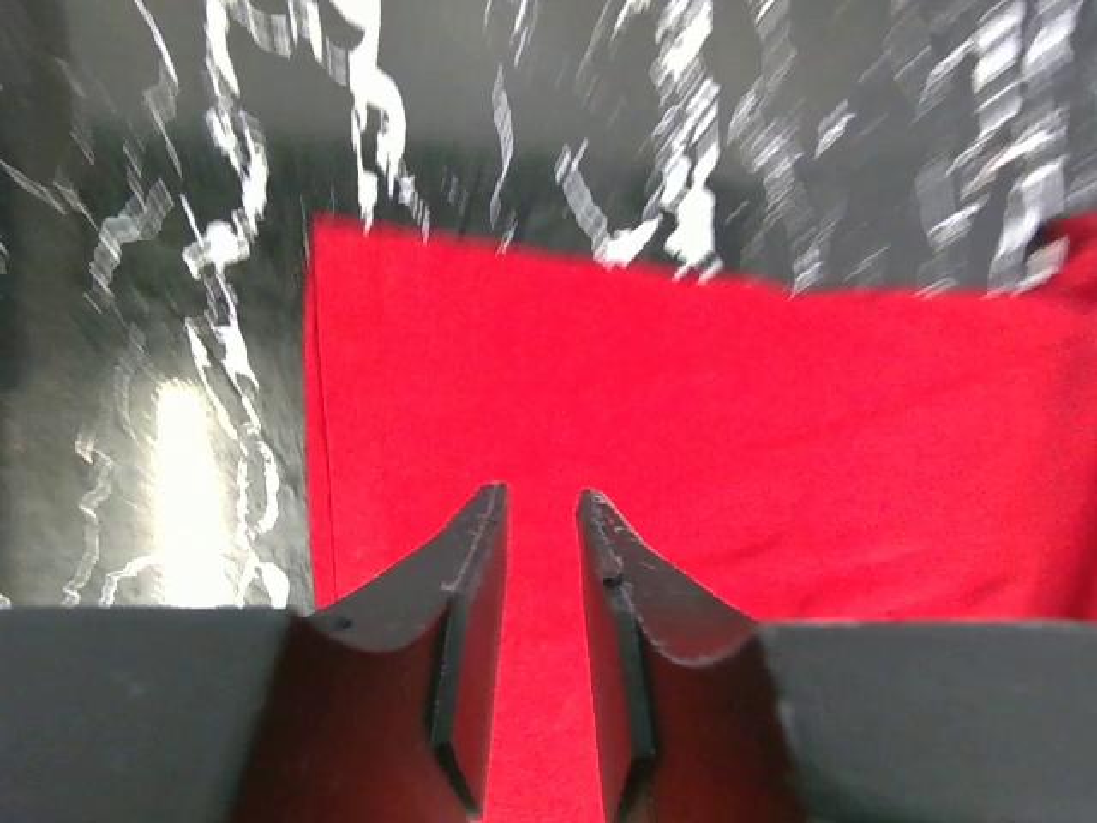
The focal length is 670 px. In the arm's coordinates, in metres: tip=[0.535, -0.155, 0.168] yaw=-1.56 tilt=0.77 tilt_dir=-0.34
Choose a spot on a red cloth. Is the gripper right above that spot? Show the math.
Red cloth: at (835, 455)
Going straight down, the gripper lands at: (436, 411)
Gap right in the image ≈ 0.209 m
Gap up in the image ≈ -0.029 m
Image right, in the arm's axes = (cos(yaw), sin(yaw)) = (cos(-1.56), sin(-1.56)) = (0.011, -1.000)
Image up, in the arm's axes = (-sin(yaw), cos(yaw)) = (1.000, 0.011)
Move = gap right × image right + gap up × image up = 0.209 × (0.011, -1.000) + (-0.029) × (1.000, 0.011) = (-0.027, -0.209) m
Target = tip + move = (0.535, -0.155) + (-0.027, -0.209) = (0.508, -0.364) m
Distance to move = √((-0.027)² + (-0.209)²) = 0.211 m
Lined up (within 0.02 m)? 0.211 ≥ 0.02, so no
